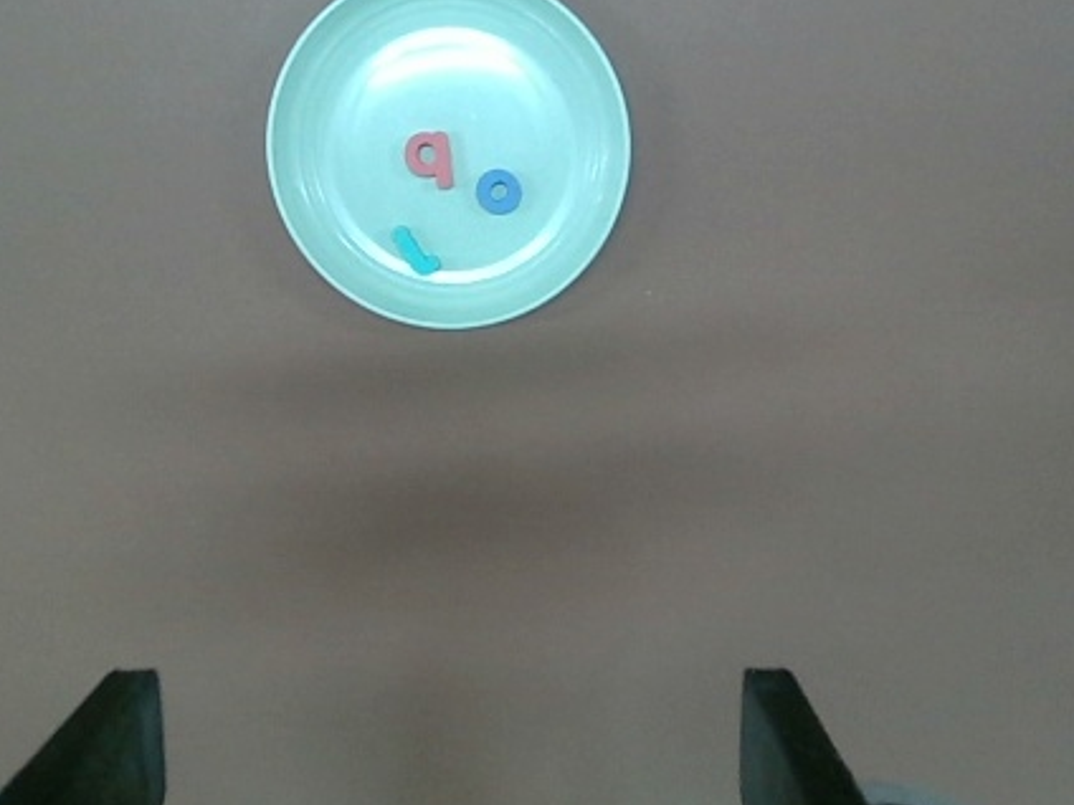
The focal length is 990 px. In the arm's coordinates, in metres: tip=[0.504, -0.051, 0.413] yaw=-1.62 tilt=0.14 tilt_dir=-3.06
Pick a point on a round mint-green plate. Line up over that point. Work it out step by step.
Round mint-green plate: pixel (449, 150)
Going straight down, the gripper lands at: (484, 264)
Error right in the image ≈ -0.017 m
Error up in the image ≈ 0.065 m
Image right, in the arm's axes = (cos(yaw), sin(yaw)) = (cos(-1.62), sin(-1.62)) = (-0.049, -0.999)
Image up, in the arm's axes = (-sin(yaw), cos(yaw)) = (0.999, -0.049)
Move = error right * image right + error up * image up = -0.017 * (-0.049, -0.999) + 0.065 * (0.999, -0.049) = (0.066, 0.014) m
Goal = tip + move = (0.504, -0.051) + (0.066, 0.014) = (0.570, -0.037) m
Distance to move = sqrt(0.066^2 + 0.014^2) = 0.067 m
Lined up before the move (within 0.02 m)? 0.067 >= 0.02, so no
